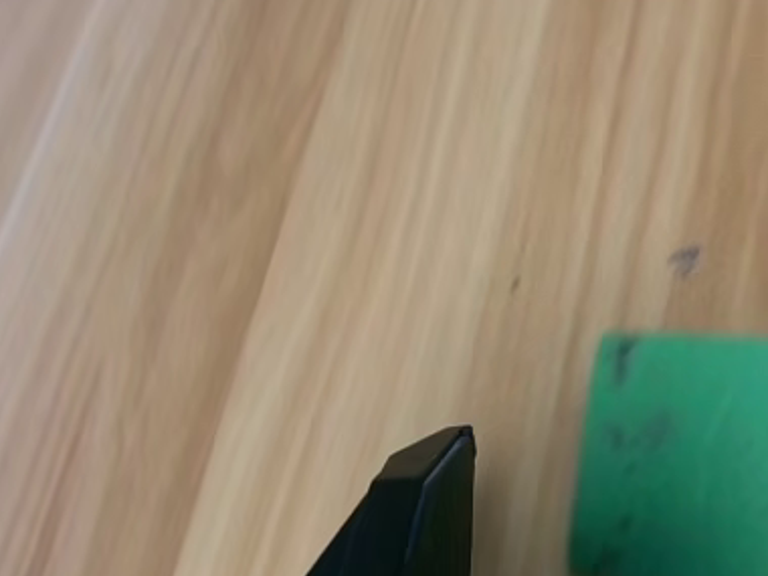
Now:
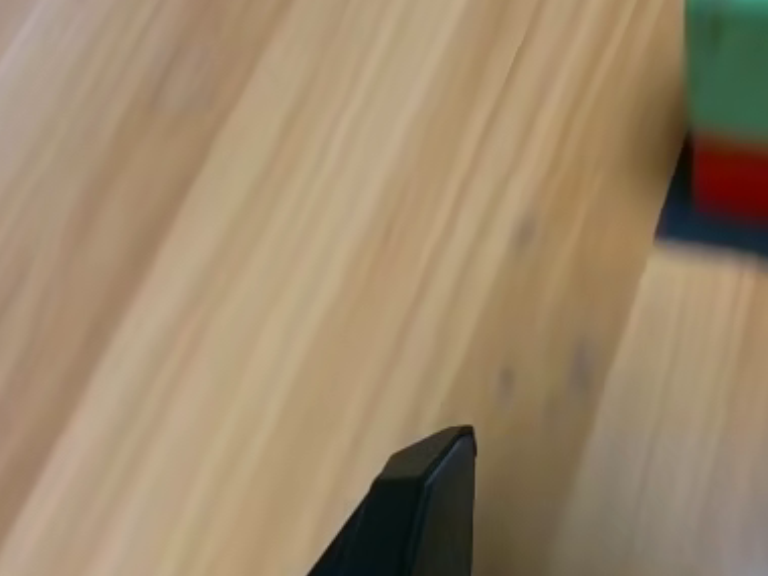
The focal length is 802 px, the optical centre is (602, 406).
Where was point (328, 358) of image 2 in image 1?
hidden
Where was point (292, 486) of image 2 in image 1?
out of view
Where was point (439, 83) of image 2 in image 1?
[542, 91]
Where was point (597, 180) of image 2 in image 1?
[764, 174]
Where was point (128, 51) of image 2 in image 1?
[170, 118]
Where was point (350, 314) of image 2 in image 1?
[488, 387]
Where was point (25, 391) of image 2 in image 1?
[111, 540]
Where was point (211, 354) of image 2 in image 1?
[326, 463]
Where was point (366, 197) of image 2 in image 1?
[480, 240]
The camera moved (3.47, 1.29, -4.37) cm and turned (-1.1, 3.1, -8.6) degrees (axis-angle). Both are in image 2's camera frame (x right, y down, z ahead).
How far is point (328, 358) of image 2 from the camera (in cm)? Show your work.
Same point in image 1: hidden, so can't triangulate
Estimated depth ≈ 20.7 cm
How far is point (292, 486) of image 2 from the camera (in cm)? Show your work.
Same point in image 1: out of view, so can't triangulate
Estimated depth ≈ 19.6 cm
